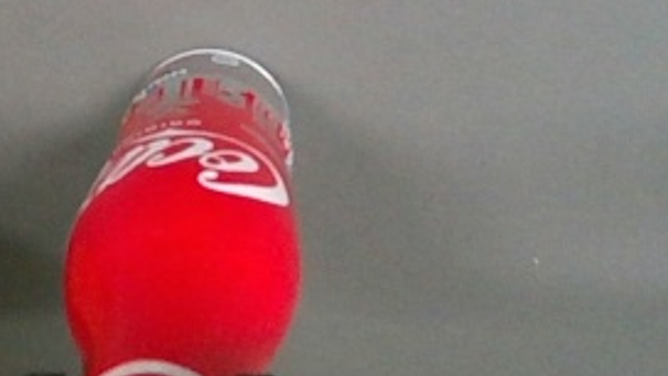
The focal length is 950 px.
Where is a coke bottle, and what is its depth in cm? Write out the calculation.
Pixel: (180, 269)
Opposite edges: (70, 318), (286, 327)
Apparent size = √((286 - 70)² + (327 - 318)²) = 216 px
Real size ≈ 4.2 cm
Distance = focal length × real size / apparent size = 950 × 4.2 / 216 = 18.5 cm
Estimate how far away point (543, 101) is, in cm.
30.7
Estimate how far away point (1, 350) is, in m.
0.336
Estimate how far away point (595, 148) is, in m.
0.311
